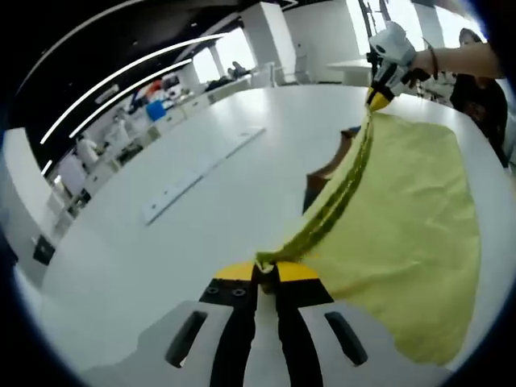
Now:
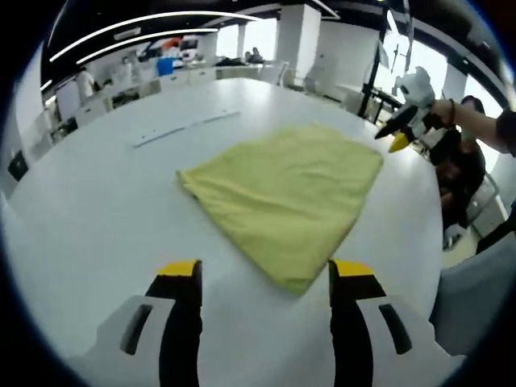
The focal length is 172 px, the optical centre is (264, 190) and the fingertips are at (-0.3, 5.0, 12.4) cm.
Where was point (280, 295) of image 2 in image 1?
out of view
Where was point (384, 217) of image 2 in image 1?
[492, 213]
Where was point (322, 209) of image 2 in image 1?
[454, 243]
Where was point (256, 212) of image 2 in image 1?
[401, 290]
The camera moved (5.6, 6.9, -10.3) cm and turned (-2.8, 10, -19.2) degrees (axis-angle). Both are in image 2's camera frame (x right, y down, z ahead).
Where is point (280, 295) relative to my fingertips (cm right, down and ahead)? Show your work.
Match in image 1: out of view, so can't triangulate
Estimated depth ≈ 13.0 cm
Right of the camera ≈ 1.5 cm
Down from the camera ≈ 9.2 cm
From the fingertips = (right, down, depth) - fingertips = (1.5, 9.2, 13.0) - (-0.3, 5.0, 12.4) = (1.8, 4.2, 0.6) cm
Is that point where the fingertips would close? no
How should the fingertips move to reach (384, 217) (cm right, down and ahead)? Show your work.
Match in image 1: (492, 213)
Lens distortion: too large to triangulate
Estimated depth ≈ 20.4 cm
Right of the camera ≈ 17.7 cm
Down from the camera ≈ 3.9 cm
From the fingertips = (right, down, depth) - fingertips = (17.7, 3.9, 20.4) - (-0.3, 5.0, 12.4) = (18.0, -1.1, 8.0) cm
Is that point where the fingertips would close? no
